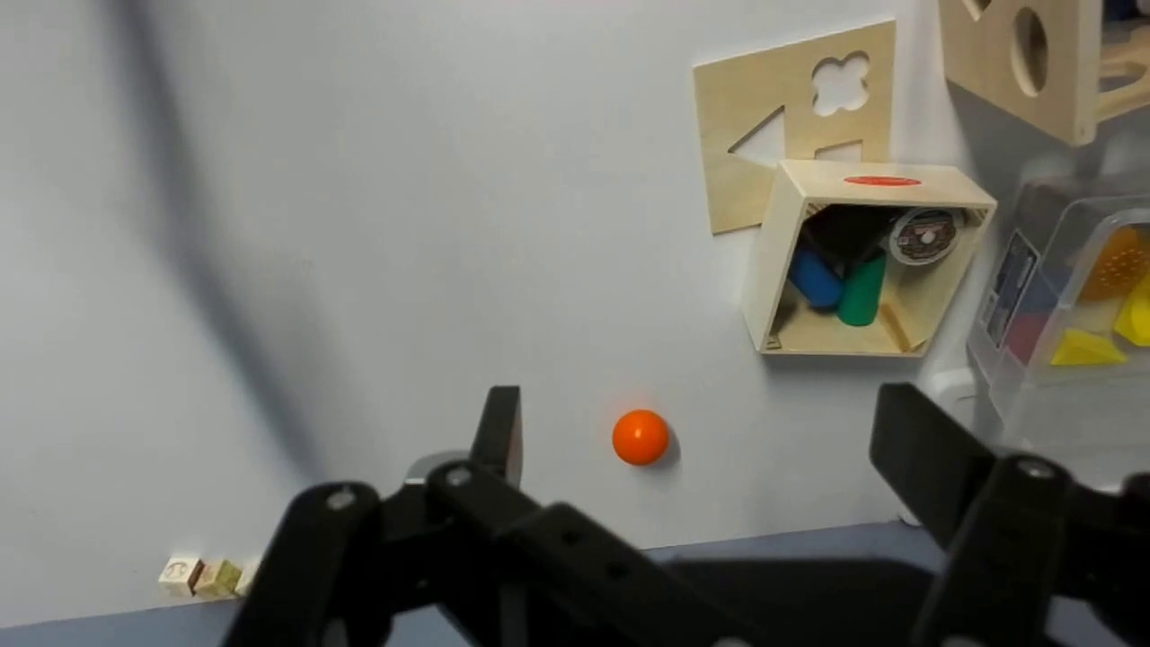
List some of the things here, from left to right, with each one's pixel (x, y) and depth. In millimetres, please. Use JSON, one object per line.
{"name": "small wooden cube", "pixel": [180, 576], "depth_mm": 735}
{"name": "small wooden cube", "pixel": [218, 580], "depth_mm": 742}
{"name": "orange textured ball", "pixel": [640, 438], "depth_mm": 578}
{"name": "wooden shape sorter box", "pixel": [736, 97], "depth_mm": 444}
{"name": "blue block", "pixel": [819, 285], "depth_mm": 501}
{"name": "green block", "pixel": [858, 305], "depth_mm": 510}
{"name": "wooden box", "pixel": [914, 301], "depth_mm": 509}
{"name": "round tape roll", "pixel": [922, 235], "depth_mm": 453}
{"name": "wooden box", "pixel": [1050, 65], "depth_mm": 327}
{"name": "clear plastic container", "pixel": [1062, 384], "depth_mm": 593}
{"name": "yellow block", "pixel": [1077, 347], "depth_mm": 558}

